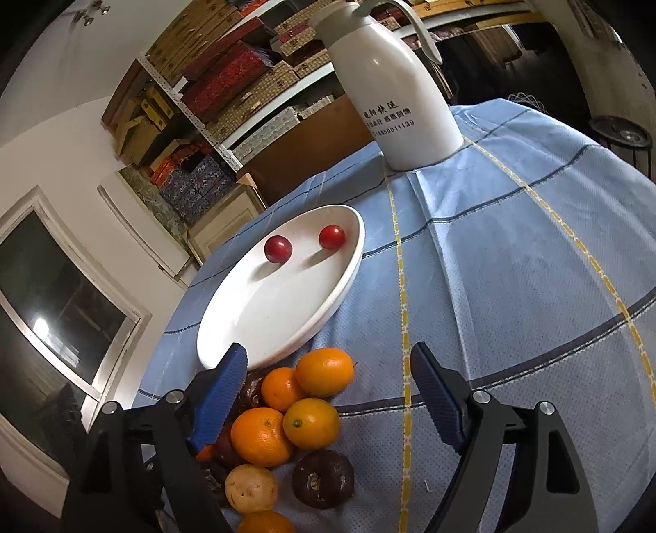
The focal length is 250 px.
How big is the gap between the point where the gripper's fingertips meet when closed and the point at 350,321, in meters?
0.092

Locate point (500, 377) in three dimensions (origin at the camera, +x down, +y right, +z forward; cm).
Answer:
(5.6, 9.8, 11.2)

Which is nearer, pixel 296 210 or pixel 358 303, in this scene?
pixel 358 303

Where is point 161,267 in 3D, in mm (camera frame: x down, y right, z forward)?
(-72, -1047, 1320)

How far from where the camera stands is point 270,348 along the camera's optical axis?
24.5 centimetres

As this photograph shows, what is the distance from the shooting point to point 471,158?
278 mm

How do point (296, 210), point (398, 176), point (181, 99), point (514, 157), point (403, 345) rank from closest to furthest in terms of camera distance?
point (403, 345), point (514, 157), point (398, 176), point (296, 210), point (181, 99)

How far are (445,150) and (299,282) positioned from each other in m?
0.283

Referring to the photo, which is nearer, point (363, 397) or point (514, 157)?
point (363, 397)

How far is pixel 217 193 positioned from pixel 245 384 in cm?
147.5

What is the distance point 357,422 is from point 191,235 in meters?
1.626

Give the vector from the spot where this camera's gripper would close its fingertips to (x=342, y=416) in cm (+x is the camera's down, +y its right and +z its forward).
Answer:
(6.0, 0.8, 3.0)

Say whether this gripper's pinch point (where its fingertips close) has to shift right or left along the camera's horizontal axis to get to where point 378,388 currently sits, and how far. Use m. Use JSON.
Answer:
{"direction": "right", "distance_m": 0.032}

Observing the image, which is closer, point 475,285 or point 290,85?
point 475,285

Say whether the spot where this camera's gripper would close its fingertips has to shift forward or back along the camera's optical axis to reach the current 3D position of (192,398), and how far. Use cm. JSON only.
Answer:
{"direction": "back", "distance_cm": 5.7}

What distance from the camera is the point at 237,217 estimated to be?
130.0 cm

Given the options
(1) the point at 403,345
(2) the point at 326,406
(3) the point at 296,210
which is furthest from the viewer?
(3) the point at 296,210

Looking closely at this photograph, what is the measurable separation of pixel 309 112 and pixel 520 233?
1174mm

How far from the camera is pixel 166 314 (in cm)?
127.5

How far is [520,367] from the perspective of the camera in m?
0.108

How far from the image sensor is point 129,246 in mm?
1146

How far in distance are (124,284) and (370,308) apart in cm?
148.0

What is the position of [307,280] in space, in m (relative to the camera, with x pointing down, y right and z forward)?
(0.001, -0.026, 0.294)

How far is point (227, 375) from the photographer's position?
9.0cm

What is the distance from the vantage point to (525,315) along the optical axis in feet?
0.407

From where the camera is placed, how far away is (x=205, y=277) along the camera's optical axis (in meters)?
0.618

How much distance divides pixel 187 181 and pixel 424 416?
168.6 centimetres
